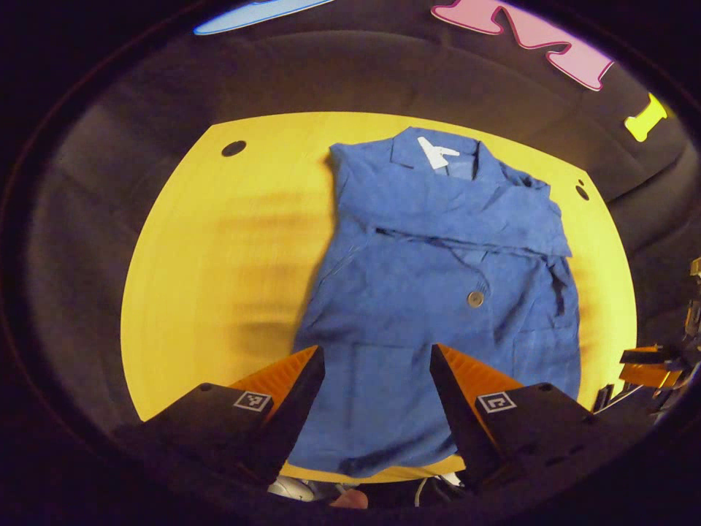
the round button at (475, 298) observed depth: 27.3cm
deeper of the round yellow bench at (202, 277) and the white tag at (436, 153): the white tag
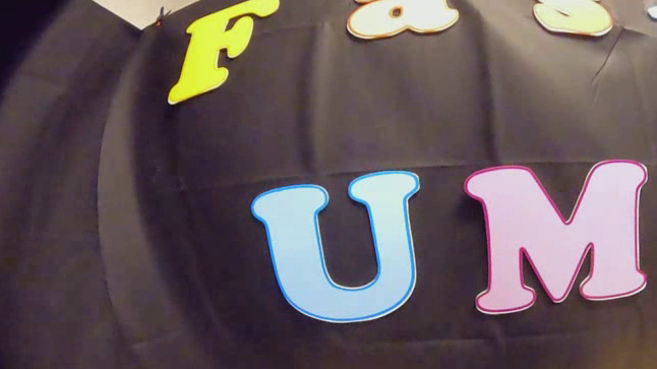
the spot at (499, 300) observed depth: 49.5cm
deeper of the black cloth wall at (457, 272) and the spot at (212, 241): the spot at (212, 241)
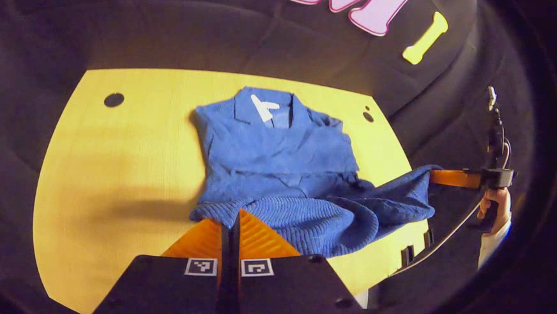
the pale wooden table at (108, 174) observed depth: 30.2cm
deeper of the spot at (384, 162) and the spot at (91, 181): the spot at (384, 162)
